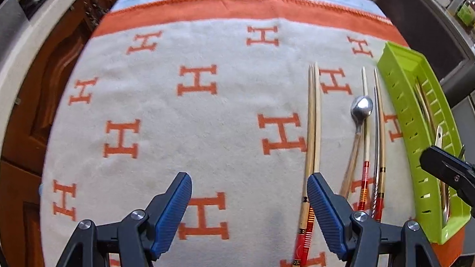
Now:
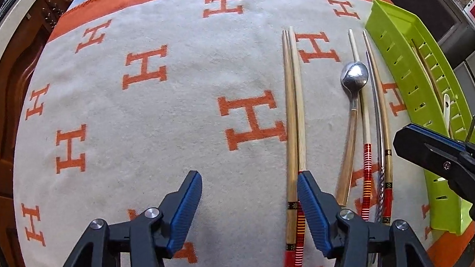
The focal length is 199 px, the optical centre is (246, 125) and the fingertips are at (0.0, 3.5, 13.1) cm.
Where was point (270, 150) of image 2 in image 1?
[293, 157]
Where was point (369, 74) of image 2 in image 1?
[374, 106]
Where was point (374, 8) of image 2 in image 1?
[386, 50]
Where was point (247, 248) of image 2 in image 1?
[268, 230]
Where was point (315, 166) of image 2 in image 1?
[325, 173]
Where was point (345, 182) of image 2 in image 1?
[347, 188]
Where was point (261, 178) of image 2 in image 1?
[285, 178]
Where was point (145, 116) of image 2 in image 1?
[197, 120]
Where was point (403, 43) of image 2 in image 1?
[405, 83]
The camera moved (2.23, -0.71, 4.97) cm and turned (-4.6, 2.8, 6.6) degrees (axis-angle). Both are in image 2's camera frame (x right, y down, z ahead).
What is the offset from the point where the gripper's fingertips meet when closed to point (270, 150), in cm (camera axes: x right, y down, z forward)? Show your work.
Match in image 1: (293, 157)
Lens distortion: too large to triangulate
Estimated depth ≈ 14.7 cm
Right of the camera = (x − centre x) × depth ÷ focal length = (270 − 246) × 14.7 ÷ 199 = 1.8 cm
Down from the camera = (y − centre y) × depth ÷ focal length = (150 − 125) × 14.7 ÷ 199 = 1.8 cm
From the fingertips = (right, down, depth) − fingertips = (1.8, 1.8, 14.7) − (0.0, 3.5, 13.1) = (1.8, -1.7, 1.6) cm
If I closed now, would that point be between the fingertips? no
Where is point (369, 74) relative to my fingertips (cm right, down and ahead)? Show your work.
Match in image 1: (374, 106)
Lens distortion: too large to triangulate
Estimated depth ≈ 18.6 cm
Right of the camera ≈ 13.8 cm
Down from the camera ≈ -5.8 cm
From the fingertips = (right, down, depth) − fingertips = (13.8, -5.8, 18.6) − (0.0, 3.5, 13.1) = (13.8, -9.3, 5.5) cm
If I closed now, would that point be between the fingertips? no
